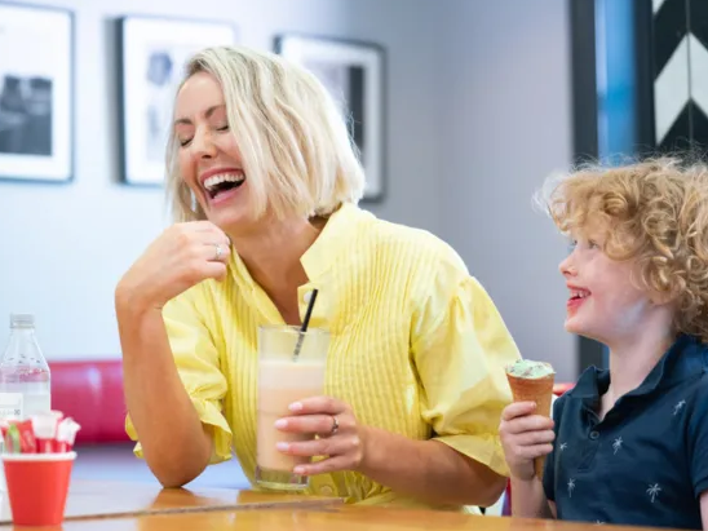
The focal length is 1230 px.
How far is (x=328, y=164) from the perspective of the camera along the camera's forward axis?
203 centimetres

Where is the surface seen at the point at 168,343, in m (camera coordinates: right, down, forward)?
(-0.26, 0.11, 1.72)

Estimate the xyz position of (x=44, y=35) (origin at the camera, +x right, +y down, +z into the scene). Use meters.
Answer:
(-0.93, -0.69, 3.68)

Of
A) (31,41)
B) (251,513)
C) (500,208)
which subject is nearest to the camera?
(251,513)

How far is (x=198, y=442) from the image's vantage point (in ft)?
5.78

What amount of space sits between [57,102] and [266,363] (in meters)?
2.31

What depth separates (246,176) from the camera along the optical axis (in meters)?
1.93

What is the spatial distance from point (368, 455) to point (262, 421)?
0.16 m

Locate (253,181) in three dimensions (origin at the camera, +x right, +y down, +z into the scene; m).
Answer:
(-0.16, -0.13, 1.90)

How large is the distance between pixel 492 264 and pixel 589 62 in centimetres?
82

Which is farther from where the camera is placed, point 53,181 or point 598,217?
point 53,181

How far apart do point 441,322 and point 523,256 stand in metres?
2.45

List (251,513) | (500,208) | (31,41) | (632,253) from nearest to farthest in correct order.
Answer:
(251,513) → (632,253) → (31,41) → (500,208)

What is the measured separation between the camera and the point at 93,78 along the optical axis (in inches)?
149

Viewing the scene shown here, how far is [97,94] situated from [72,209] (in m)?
0.37

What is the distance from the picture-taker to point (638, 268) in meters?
1.66

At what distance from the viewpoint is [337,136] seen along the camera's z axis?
206 cm

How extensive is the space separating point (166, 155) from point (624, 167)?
30.8 inches

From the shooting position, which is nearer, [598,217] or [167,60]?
[598,217]

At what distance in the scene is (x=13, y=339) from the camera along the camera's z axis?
1.96 m

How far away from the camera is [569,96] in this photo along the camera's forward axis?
4.12 meters

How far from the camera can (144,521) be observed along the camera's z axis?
1300 millimetres

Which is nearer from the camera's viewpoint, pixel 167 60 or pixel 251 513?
pixel 251 513
